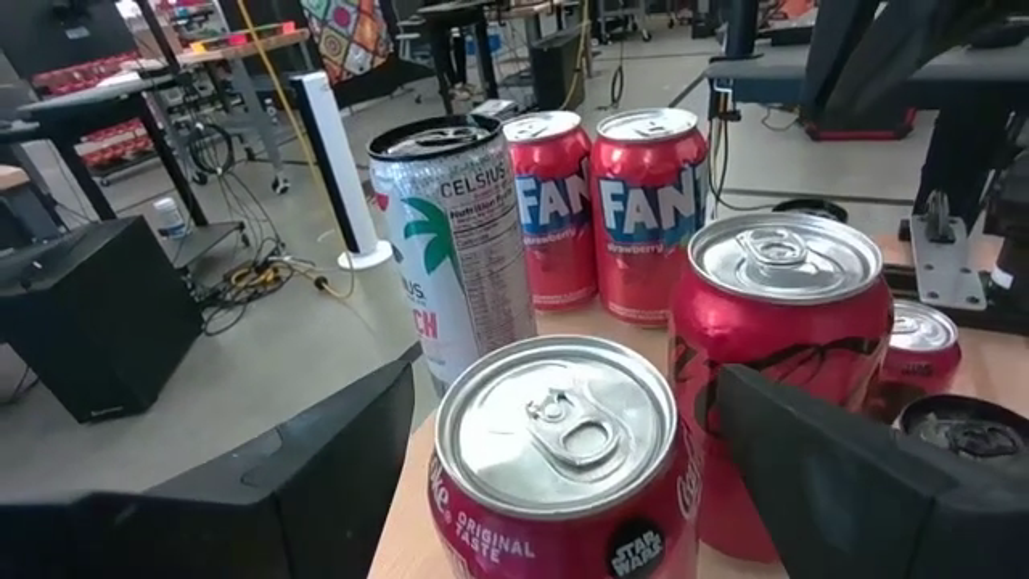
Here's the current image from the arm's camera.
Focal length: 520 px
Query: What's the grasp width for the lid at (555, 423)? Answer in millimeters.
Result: around 52 mm
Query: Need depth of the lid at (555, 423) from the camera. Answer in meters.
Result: around 0.116 m
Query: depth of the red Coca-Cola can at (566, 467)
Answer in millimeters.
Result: around 106 mm
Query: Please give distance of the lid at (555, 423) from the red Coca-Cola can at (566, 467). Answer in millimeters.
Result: around 12 mm
